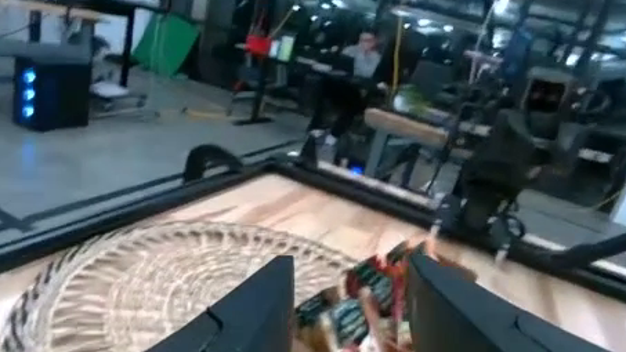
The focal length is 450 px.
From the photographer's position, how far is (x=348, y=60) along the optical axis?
3.678 metres

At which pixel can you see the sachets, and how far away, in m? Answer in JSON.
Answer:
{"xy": [350, 322], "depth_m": 0.293}

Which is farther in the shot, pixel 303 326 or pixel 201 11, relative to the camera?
pixel 201 11

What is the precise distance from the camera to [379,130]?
1.981m

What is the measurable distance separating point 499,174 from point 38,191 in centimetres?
237.1

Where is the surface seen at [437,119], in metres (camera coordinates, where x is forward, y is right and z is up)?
(2.034, 0.561, 0.253)

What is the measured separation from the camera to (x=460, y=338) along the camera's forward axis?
74 millimetres

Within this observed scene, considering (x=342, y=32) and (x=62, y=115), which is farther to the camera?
(x=342, y=32)

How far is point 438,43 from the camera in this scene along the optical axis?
3838mm

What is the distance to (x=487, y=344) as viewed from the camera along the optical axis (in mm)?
65

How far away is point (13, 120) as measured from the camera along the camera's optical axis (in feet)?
10.514

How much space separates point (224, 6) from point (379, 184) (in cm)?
411.4

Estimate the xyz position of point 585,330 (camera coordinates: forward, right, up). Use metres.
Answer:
(0.524, 0.327, -0.186)

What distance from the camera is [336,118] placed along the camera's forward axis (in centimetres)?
373.1

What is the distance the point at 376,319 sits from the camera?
32.9cm

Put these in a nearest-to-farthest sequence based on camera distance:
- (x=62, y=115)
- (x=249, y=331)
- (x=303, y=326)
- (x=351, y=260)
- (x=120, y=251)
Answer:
(x=249, y=331), (x=303, y=326), (x=120, y=251), (x=351, y=260), (x=62, y=115)

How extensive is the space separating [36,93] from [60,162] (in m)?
0.658

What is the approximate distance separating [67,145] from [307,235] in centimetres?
294.8
